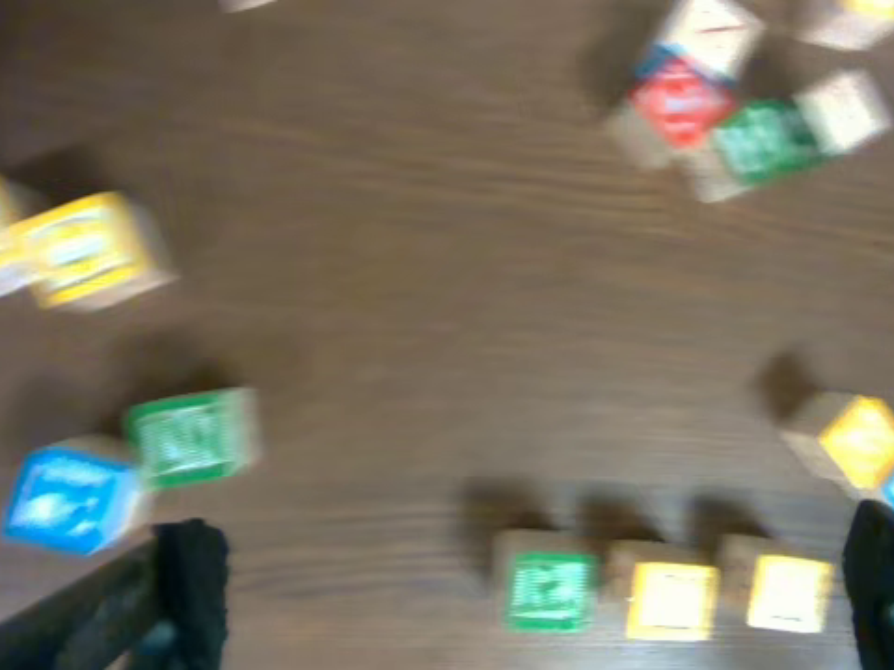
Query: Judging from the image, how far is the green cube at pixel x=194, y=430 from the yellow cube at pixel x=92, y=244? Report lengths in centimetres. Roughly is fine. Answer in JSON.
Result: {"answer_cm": 7}
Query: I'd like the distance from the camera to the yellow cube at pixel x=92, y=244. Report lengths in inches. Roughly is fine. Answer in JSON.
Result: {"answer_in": 8}
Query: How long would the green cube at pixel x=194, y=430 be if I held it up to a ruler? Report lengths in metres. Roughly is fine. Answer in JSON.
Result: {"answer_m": 0.04}
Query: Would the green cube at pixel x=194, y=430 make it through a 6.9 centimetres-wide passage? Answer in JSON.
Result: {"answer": true}
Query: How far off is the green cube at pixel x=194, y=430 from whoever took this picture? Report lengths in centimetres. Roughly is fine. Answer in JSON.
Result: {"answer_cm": 21}
